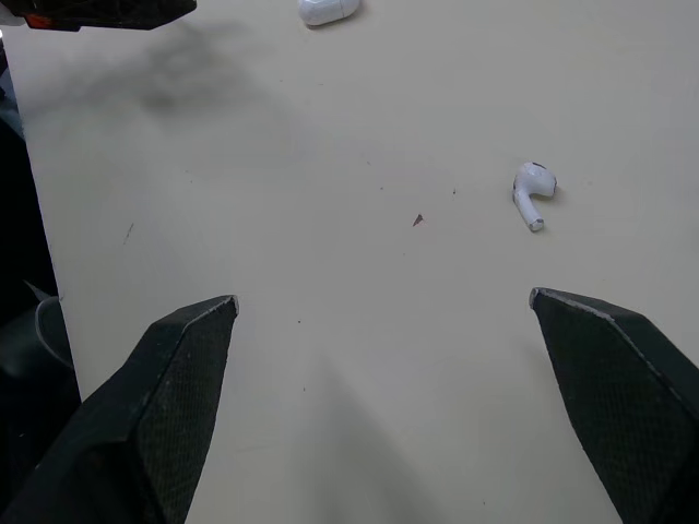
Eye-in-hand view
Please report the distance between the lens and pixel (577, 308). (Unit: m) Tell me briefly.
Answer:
Measured from the camera, pixel (577, 308) is 0.084 m away.
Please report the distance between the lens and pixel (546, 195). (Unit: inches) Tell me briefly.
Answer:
The camera is separated from pixel (546, 195) by 6.8 in.
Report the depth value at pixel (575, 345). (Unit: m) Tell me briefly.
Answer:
In this image, the depth of pixel (575, 345) is roughly 0.084 m.
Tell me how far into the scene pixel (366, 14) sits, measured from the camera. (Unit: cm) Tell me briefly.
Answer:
In camera coordinates, pixel (366, 14) has a depth of 28.4 cm.
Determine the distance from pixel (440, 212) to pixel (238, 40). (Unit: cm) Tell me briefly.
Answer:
Straight-line distance, pixel (440, 212) to pixel (238, 40): 21.8 cm.
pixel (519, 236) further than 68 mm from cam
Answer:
Yep.
